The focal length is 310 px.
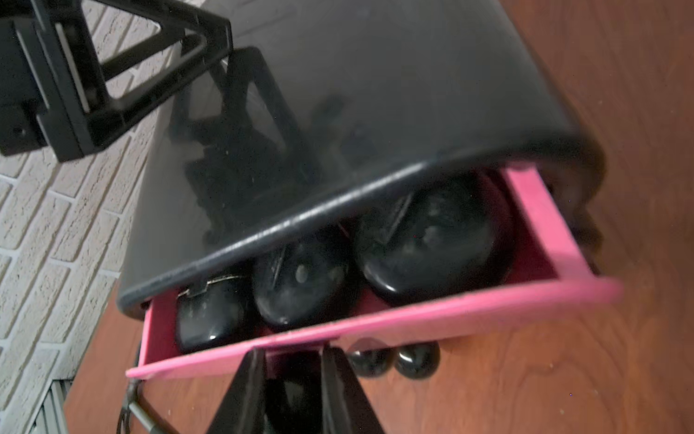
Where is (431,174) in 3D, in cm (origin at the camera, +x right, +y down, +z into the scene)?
(1.9, -1.0, 7.8)

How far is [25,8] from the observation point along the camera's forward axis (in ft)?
0.324

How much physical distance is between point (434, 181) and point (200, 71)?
13.9cm

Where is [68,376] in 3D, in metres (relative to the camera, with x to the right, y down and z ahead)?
(-0.565, 0.304, 0.578)

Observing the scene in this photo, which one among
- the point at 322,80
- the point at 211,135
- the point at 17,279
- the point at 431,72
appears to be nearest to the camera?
the point at 431,72

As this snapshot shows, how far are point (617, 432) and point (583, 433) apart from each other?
1.4 cm

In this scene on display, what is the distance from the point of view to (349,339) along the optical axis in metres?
0.093

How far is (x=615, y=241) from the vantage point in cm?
20.3

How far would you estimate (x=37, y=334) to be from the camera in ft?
1.726

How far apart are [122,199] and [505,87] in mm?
732

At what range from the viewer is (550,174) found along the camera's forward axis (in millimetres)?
81

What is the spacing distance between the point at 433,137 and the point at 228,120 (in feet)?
0.310

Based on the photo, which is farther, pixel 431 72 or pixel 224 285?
pixel 224 285

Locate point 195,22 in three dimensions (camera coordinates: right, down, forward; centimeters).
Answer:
(-7.5, -9.1, 14.0)

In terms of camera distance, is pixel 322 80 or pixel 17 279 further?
pixel 17 279

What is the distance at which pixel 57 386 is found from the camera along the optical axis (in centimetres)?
55.5

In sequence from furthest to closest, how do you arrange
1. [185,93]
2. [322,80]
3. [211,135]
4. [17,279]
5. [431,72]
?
[17,279], [185,93], [211,135], [322,80], [431,72]

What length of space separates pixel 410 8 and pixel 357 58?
0.022m

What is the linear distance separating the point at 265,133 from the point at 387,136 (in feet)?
0.171

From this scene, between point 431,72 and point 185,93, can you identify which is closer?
point 431,72

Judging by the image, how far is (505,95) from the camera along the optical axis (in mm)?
78

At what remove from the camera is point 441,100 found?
0.271ft

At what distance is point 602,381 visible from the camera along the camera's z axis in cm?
19.0
